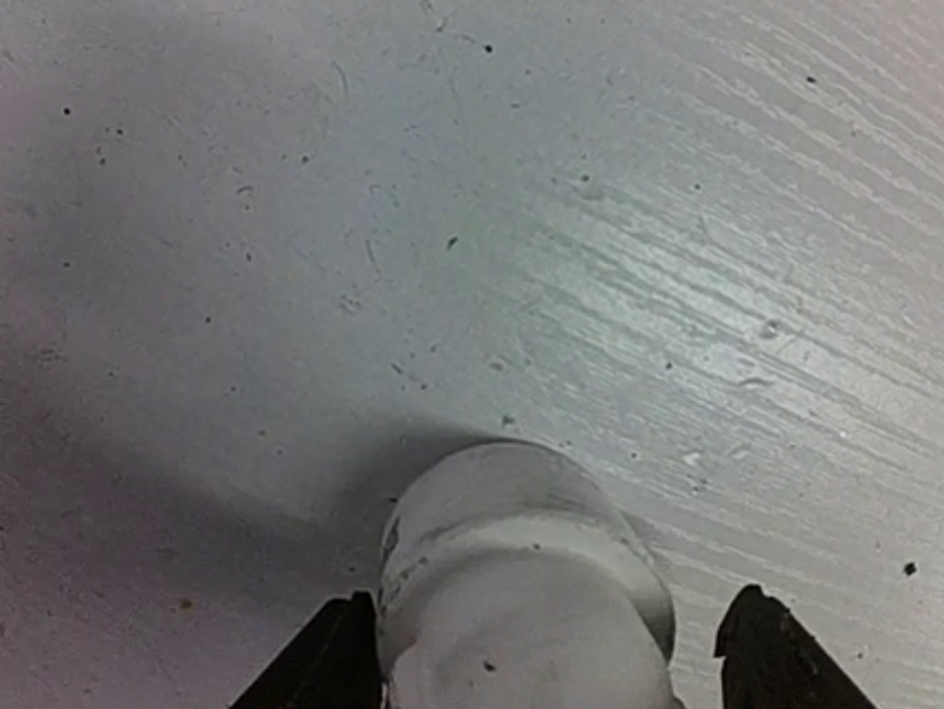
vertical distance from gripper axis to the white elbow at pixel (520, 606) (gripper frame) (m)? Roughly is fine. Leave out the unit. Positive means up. +0.02
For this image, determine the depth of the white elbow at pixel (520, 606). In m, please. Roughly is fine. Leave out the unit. 0.07
